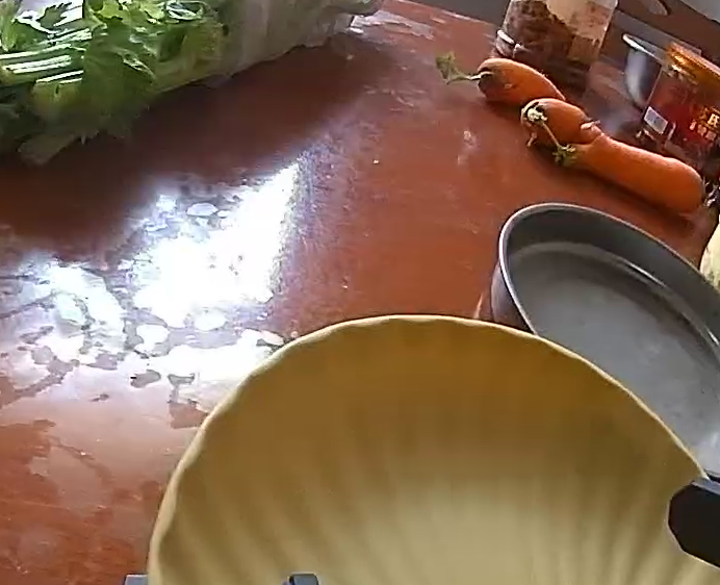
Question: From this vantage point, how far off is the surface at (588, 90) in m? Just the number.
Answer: 0.606

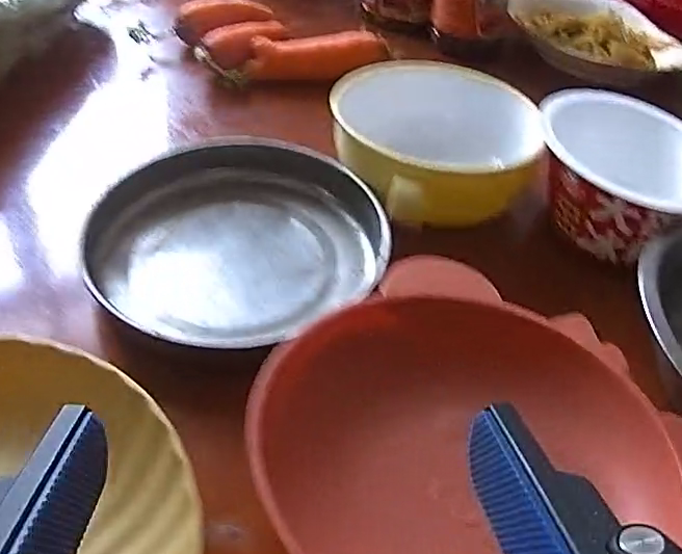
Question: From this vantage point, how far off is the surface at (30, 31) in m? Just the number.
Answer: 0.417

